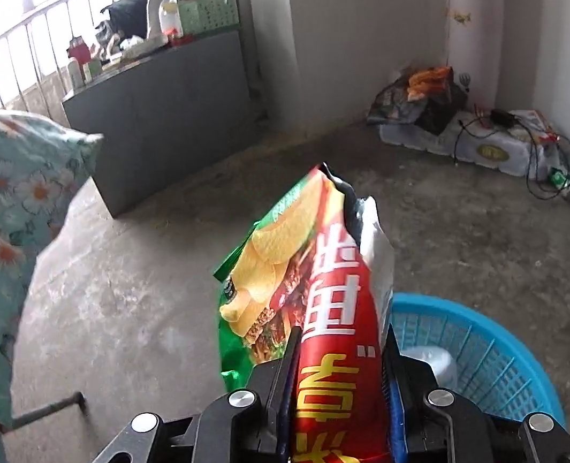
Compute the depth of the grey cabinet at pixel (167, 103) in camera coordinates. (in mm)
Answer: 862 millimetres.
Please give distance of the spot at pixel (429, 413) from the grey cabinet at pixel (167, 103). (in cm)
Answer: 97.2 centimetres.
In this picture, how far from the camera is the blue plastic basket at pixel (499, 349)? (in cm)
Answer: 21.7 centimetres.
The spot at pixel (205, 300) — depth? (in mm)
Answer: 591 millimetres.
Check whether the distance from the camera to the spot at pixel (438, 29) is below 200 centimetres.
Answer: Yep.
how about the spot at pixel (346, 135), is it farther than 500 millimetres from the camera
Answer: Yep.
